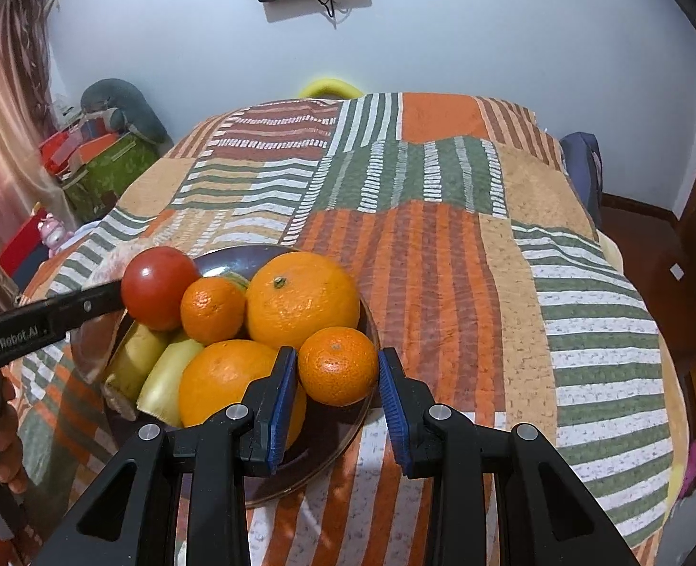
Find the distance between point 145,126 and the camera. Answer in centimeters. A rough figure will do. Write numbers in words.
one hundred six centimetres
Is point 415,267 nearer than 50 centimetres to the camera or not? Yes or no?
yes
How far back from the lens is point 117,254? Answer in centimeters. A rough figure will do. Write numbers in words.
fifteen centimetres
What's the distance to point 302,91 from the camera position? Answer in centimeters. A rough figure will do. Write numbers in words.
one hundred two centimetres
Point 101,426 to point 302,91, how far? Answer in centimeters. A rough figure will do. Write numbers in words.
one hundred twenty-five centimetres
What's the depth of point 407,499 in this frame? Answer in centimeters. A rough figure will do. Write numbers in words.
twelve centimetres
